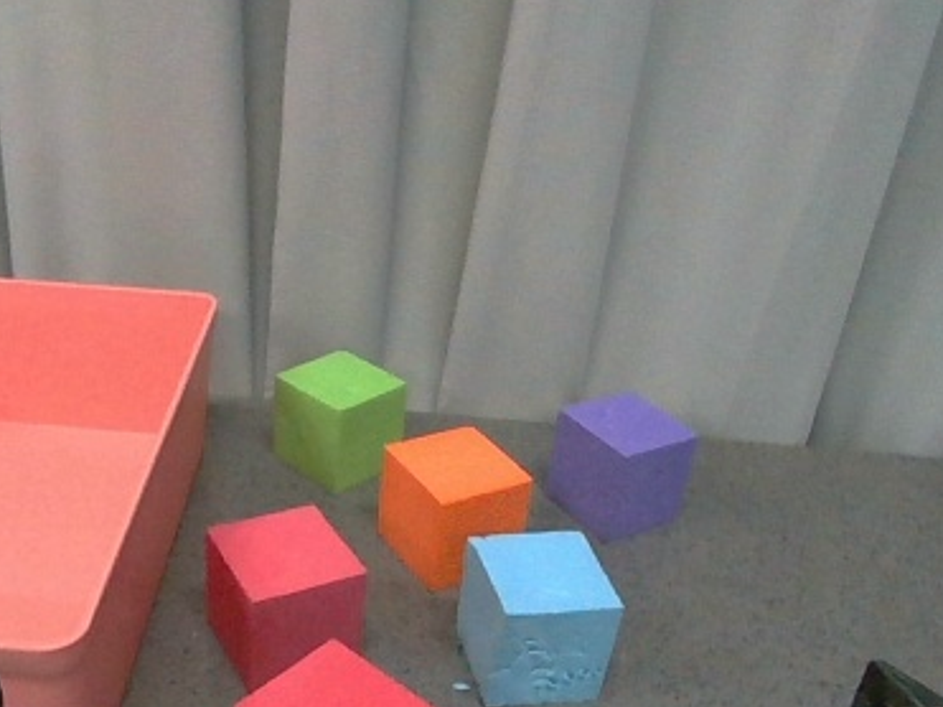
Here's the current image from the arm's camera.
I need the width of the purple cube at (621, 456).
8 cm.
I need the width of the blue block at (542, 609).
8 cm.
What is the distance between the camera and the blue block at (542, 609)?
46 cm.
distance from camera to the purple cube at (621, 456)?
58 cm.
